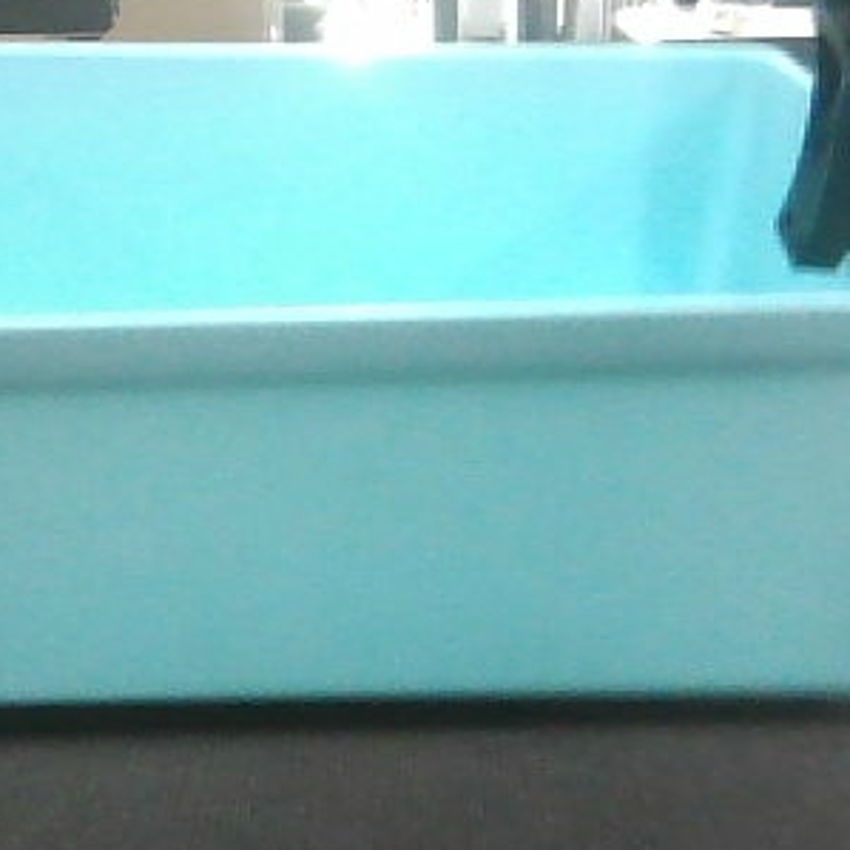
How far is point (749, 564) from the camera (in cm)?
30.8
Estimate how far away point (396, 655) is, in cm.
32.3
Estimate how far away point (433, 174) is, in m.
0.49
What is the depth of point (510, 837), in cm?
30.1
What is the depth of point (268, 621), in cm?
31.9
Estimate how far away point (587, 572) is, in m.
0.31
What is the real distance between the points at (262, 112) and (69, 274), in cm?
9.2
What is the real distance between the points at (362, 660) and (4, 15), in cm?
89.7
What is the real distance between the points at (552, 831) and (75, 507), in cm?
12.5
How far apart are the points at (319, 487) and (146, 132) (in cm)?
23.9
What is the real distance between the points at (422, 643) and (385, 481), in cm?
4.3
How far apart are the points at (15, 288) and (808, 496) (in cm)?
31.9
